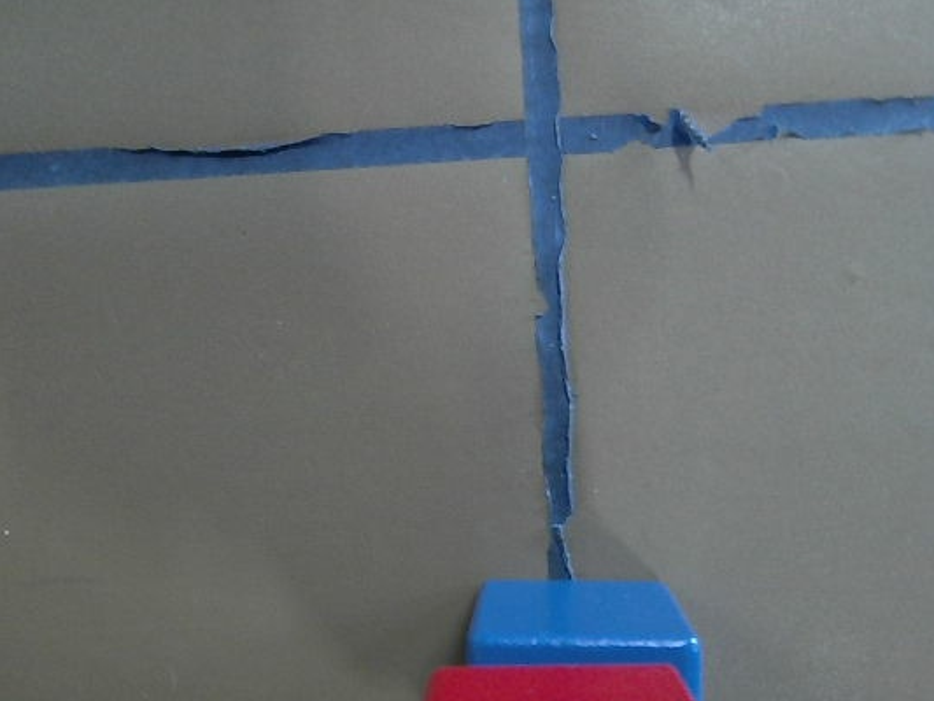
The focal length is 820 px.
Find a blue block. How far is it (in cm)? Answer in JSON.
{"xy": [503, 637], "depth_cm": 17.3}
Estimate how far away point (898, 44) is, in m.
0.216
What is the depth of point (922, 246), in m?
0.217
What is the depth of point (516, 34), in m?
0.219
